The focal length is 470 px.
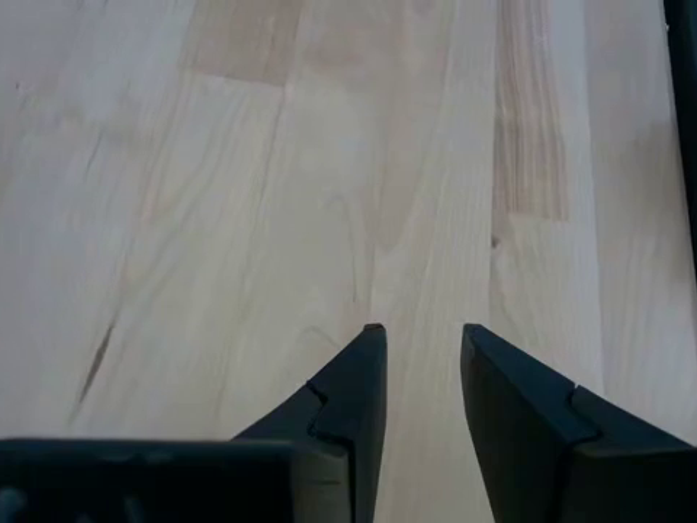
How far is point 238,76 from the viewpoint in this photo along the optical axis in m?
0.205

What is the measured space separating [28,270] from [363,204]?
124mm

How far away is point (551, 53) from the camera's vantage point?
23.0 centimetres

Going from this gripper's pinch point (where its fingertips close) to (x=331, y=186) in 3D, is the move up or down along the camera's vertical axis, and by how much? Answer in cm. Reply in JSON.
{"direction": "up", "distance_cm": 5.1}

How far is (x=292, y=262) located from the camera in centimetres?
18.1

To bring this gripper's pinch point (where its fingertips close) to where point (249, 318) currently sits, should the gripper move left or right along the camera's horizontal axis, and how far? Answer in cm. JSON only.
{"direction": "left", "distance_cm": 5.1}

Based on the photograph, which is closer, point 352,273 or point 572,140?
point 352,273

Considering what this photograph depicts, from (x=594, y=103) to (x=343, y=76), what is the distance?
12.3 centimetres

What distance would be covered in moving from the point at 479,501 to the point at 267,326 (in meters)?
0.097

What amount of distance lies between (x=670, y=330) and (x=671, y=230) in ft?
0.155

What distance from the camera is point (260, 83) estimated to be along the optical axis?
0.673 feet

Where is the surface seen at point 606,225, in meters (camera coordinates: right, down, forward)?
(0.114, -0.016, 0.202)

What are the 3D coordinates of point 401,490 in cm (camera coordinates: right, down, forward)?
(1.8, 7.8, 15.8)

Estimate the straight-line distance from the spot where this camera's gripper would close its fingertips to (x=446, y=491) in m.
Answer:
0.081

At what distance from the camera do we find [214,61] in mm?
206

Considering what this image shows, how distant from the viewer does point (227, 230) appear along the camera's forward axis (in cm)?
18.2

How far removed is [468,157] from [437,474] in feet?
0.423

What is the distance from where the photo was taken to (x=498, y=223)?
0.196 m

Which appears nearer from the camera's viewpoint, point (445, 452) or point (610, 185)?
point (445, 452)

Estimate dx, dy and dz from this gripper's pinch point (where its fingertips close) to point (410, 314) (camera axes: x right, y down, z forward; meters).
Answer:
(0.009, 0.000, 0.070)

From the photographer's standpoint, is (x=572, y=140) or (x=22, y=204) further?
(x=572, y=140)

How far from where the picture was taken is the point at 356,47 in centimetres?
21.7

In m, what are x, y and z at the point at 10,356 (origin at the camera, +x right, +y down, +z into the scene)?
(-0.112, 0.032, 0.159)

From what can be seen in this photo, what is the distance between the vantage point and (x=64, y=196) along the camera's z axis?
179mm

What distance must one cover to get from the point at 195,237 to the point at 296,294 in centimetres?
4.4
